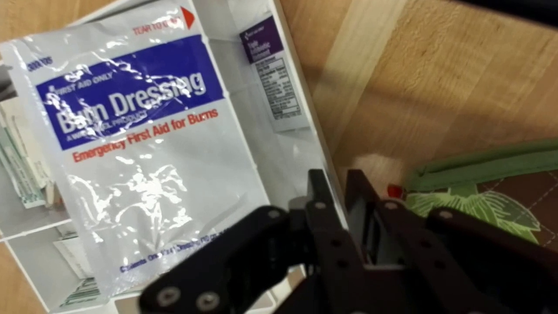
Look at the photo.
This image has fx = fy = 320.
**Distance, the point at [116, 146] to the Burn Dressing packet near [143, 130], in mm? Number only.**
17

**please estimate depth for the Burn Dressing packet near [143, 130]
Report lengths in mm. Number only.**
165

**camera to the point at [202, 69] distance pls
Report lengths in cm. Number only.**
16

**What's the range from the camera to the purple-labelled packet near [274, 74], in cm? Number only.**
18

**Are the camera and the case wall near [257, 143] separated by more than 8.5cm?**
yes

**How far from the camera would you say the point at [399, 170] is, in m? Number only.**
0.20

